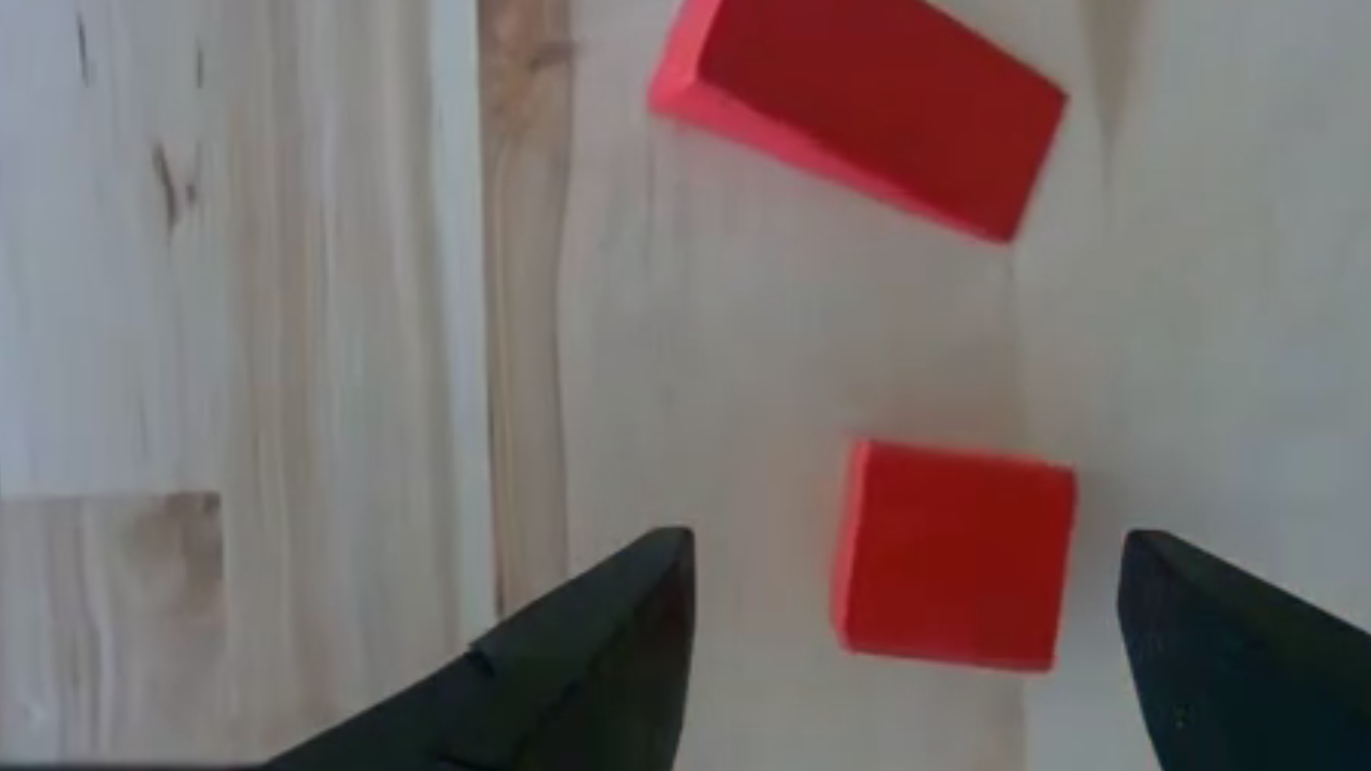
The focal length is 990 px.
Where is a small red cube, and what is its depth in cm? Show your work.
Position in the image: (955, 559)
Opposite edges: (940, 663), (965, 451)
Size in the image = sqrt((965 - 940)**2 + (663 - 451)**2) = 213 px
Physical size ~ 3.1 cm
Distance = focal length * physical size / size in the image = 990 * 3.1 / 213 = 14.4 cm
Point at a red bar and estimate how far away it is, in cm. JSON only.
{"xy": [860, 74], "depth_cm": 15.4}
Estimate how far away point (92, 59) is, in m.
0.16
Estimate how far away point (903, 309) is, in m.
0.17
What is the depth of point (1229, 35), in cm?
17.2
